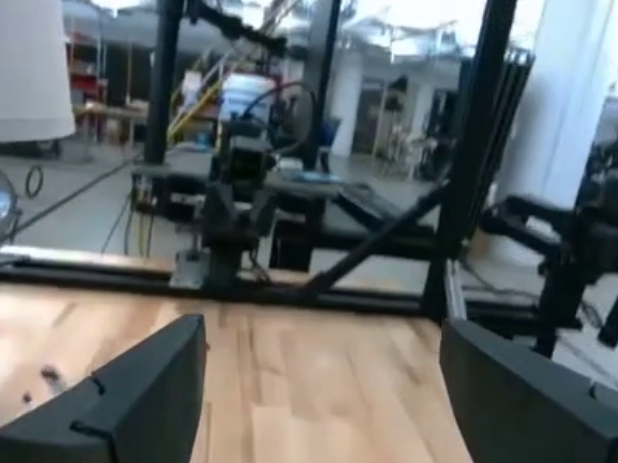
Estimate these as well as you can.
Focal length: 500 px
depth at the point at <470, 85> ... 740 mm
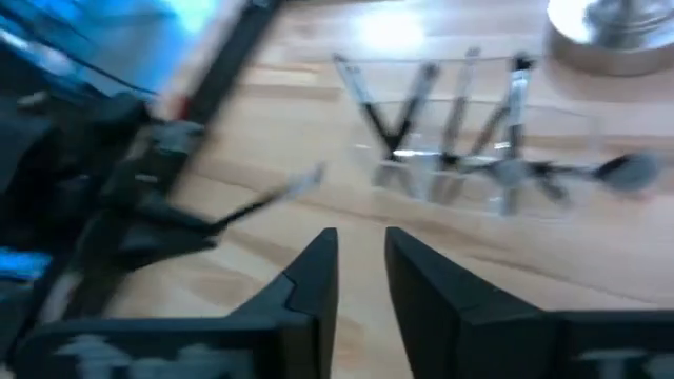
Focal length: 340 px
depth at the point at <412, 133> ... 383 mm
